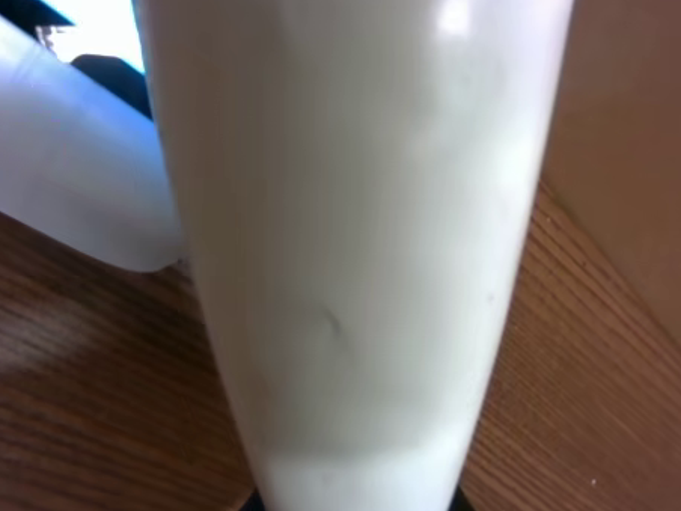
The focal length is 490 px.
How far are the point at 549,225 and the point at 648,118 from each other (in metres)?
0.073

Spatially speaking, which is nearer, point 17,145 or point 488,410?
point 17,145

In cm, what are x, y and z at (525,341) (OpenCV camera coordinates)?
(9.7, 4.5, 25.0)

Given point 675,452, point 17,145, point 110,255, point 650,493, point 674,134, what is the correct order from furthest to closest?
point 675,452 → point 650,493 → point 674,134 → point 110,255 → point 17,145

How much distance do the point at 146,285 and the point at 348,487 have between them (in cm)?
11.2

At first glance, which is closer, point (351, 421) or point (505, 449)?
point (351, 421)

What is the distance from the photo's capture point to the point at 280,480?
0.202 ft

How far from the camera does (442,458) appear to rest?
0.062 metres

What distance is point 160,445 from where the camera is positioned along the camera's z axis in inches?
6.01

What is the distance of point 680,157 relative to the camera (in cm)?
22.4

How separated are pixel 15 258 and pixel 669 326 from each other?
389mm

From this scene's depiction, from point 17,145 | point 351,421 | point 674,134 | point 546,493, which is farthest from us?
point 546,493

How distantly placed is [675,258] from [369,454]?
300 millimetres

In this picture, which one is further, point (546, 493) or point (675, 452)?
point (675, 452)

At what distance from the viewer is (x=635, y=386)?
1.016 ft

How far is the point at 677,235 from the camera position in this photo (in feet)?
0.876

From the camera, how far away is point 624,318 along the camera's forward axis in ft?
1.006

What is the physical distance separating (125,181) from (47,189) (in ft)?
0.067

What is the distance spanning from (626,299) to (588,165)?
0.352 ft

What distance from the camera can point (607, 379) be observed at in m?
0.292

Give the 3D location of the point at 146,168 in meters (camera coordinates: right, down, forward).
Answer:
(-0.039, -0.018, 0.100)

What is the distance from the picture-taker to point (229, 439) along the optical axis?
0.539 ft

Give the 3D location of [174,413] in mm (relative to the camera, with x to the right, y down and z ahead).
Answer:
(-52, 49, 155)
